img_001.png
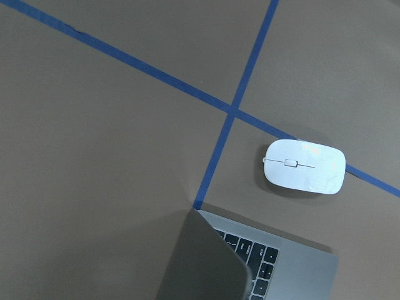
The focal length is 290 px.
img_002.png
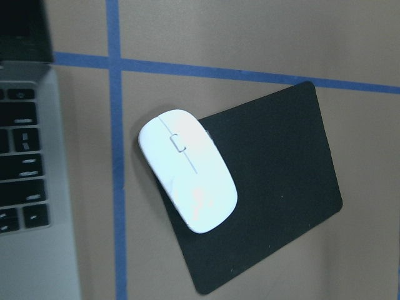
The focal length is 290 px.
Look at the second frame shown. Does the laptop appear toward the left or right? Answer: left
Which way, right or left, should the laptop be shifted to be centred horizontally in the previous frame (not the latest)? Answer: left
